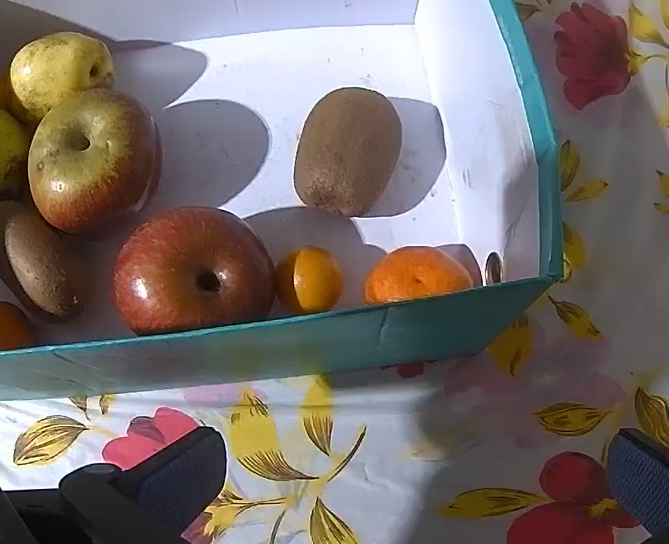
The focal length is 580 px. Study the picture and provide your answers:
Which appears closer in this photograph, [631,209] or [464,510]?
[464,510]

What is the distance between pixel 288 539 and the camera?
24.4 centimetres

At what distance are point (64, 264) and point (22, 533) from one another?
0.667 feet

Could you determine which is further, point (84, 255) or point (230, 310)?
point (84, 255)

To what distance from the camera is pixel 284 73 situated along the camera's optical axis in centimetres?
32.0

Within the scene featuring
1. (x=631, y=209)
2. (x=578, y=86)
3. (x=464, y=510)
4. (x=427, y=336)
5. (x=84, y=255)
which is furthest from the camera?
(x=578, y=86)

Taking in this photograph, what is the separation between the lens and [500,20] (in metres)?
0.212

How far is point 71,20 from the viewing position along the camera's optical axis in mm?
292

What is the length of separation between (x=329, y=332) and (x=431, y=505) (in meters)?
0.114

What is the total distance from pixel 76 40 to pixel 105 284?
0.126 metres

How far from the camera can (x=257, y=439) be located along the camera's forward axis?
25.9 centimetres

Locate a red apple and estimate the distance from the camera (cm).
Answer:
(195, 270), 23.0 cm

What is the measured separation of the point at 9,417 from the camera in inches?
10.28

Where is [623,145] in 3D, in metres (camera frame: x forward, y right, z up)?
(0.305, 0.164, 0.075)

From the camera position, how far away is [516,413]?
0.260 m

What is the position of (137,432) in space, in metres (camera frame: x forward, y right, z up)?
(0.260, -0.094, -0.074)

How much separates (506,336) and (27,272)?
8.94 inches

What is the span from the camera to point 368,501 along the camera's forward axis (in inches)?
9.81
